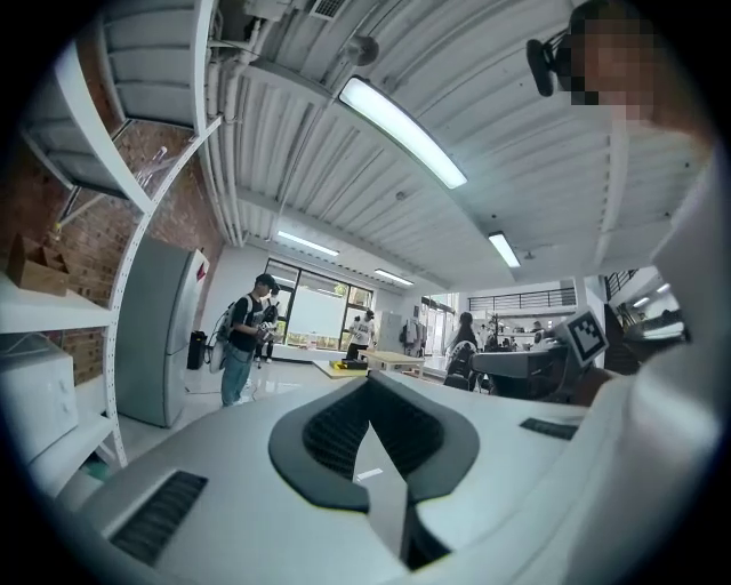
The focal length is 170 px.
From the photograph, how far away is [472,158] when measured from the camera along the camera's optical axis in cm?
128.7

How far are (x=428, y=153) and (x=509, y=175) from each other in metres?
1.084

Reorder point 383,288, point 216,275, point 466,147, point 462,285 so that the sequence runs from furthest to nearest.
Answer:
point 383,288 > point 462,285 > point 216,275 > point 466,147

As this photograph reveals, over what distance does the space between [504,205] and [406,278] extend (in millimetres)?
2966

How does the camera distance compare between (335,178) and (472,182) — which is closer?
(472,182)

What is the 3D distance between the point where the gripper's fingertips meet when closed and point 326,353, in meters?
4.988

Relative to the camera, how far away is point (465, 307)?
4761 mm

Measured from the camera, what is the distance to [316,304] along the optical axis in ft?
15.724

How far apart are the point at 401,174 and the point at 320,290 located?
390.0cm

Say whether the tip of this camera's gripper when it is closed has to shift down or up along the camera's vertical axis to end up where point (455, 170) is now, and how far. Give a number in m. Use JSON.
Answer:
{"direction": "up", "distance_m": 1.012}

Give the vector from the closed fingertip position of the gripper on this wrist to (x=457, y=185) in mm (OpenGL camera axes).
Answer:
(763, 969, -1168)

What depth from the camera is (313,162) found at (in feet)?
5.454

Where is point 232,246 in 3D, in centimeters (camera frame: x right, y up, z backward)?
(-322.6, 103.6, -338.0)

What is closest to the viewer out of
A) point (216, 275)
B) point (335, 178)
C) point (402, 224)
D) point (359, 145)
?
point (359, 145)

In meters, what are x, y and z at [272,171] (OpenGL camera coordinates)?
(-1.246, 1.523, -1.792)

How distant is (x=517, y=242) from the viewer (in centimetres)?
231.7

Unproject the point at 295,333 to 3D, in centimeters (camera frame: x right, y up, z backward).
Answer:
(-197.5, -115.1, -432.3)

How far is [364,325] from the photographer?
133.73 inches

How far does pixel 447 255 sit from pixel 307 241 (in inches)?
106.59

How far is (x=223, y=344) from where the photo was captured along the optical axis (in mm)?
1366

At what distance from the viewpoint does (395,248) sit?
3434 millimetres

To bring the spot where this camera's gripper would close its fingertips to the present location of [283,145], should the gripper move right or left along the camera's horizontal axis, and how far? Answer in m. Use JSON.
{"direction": "left", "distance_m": 0.931}

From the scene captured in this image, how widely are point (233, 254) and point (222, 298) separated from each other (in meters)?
1.067

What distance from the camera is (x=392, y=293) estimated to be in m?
5.442

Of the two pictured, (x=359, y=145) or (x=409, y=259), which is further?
(x=409, y=259)

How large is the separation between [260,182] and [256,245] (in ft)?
6.977

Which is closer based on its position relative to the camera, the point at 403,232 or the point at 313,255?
the point at 403,232
